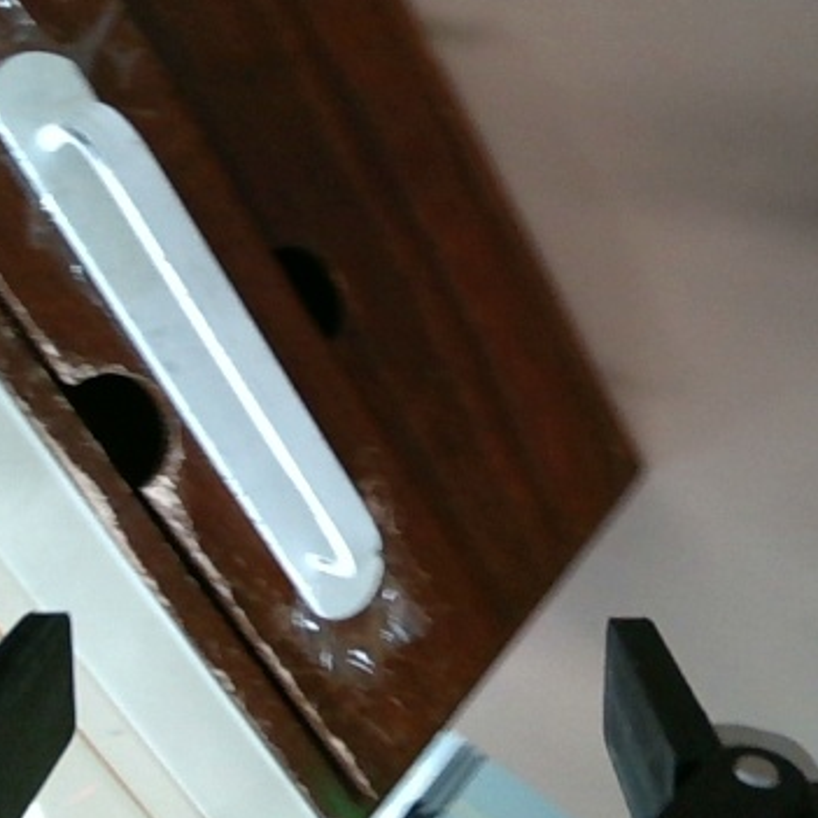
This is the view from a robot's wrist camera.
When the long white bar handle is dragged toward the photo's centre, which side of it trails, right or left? left
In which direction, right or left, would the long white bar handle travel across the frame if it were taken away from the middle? left
